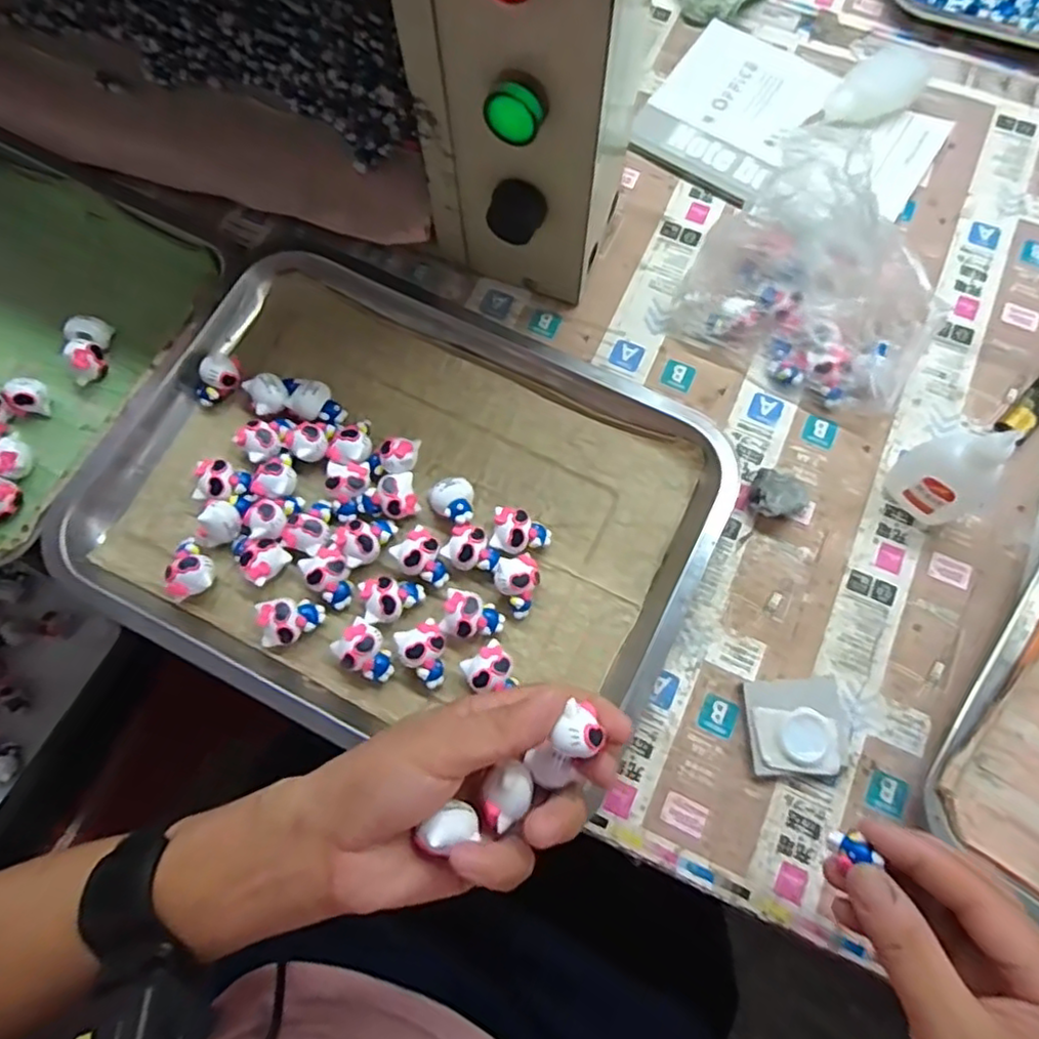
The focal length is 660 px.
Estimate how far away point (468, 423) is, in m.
0.380
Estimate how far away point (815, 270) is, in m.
0.355
